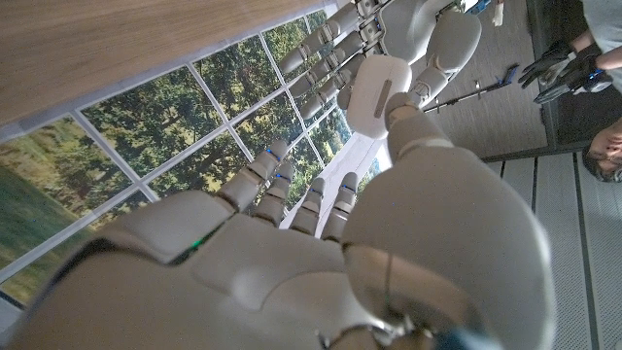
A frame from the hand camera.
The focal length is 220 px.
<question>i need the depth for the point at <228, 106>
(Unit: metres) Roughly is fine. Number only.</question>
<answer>0.49</answer>
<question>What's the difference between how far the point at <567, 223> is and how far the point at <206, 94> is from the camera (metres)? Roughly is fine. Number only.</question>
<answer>0.82</answer>
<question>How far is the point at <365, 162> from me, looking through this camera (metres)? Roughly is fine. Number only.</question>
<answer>0.86</answer>
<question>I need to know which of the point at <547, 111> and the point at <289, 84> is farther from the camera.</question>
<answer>point at <547, 111></answer>
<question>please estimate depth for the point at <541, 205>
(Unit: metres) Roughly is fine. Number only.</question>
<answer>1.43</answer>
